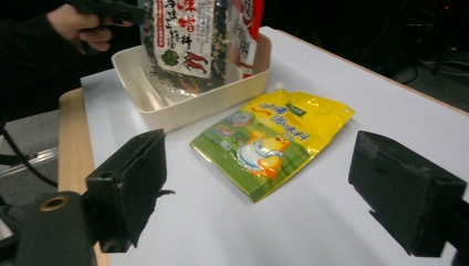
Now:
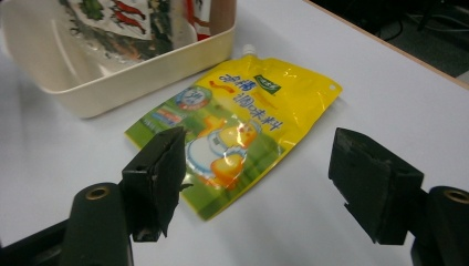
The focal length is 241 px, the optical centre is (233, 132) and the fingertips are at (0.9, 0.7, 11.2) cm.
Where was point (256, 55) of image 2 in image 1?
[285, 90]
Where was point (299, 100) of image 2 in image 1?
[321, 120]
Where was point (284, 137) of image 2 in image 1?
[311, 146]
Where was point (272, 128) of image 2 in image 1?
[301, 138]
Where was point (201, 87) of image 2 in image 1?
[246, 111]
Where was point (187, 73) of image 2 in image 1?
[233, 103]
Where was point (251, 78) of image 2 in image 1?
[283, 105]
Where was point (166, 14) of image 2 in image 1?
[223, 60]
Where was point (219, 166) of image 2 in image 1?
[263, 163]
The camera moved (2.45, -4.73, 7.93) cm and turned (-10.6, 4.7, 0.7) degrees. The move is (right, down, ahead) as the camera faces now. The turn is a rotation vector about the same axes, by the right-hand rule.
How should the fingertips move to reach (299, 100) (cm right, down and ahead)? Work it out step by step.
In image 1: (321, 120)
Lens distortion: small
With the camera's turn undone = (321, 120) rotated by (10.6, -4.7, -0.7) degrees = (301, 74)
Parallax in y = 74 - 100 = -26 px
Pixels from centre = 74 - 132 = -58 px
Depth = (focal length * move down - pixels from centre * move ahead) / parallax = (241 * (-4.73) - (-58) * 7.93) / (-26) = (-1139.93 - (-459.94)) / (-26) = -679.99 / (-26) = 26.2 cm
Right of the camera = (x - centre x) * depth / focal length = (299 - 233) * 26.2 / 241 = 7.2 cm
Down from the camera = (y - centre y) * depth / focal length = (100 - 132) * 26.2 / 241 = -3.5 cm
From the fingertips = (right, down, depth) - fingertips = (7.2, -3.5, 26.2) - (0.9, 0.7, 11.2) = (6.3, -4.2, 15.0) cm
Between the fingers? no
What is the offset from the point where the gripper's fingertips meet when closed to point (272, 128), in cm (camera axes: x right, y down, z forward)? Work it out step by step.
In image 1: (301, 138)
Lens distortion: small
With the camera's turn undone = (301, 138) rotated by (10.6, -4.7, -0.7) degrees = (281, 93)
Parallax in y = 93 - 128 = -35 px
Pixels from centre = 93 - 132 = -39 px
Depth = (focal length * move down - pixels from centre * move ahead) / parallax = (241 * (-4.73) - (-39) * 7.93) / (-35) = (-1139.93 - (-309.27)) / (-35) = -830.66 / (-35) = 23.7 cm
Right of the camera = (x - centre x) * depth / focal length = (272 - 233) * 23.7 / 241 = 3.8 cm
Down from the camera = (y - centre y) * depth / focal length = (128 - 132) * 23.7 / 241 = -0.4 cm
From the fingertips = (right, down, depth) - fingertips = (3.8, -0.4, 23.7) - (0.9, 0.7, 11.2) = (2.9, -1.1, 12.5) cm
Between the fingers? no
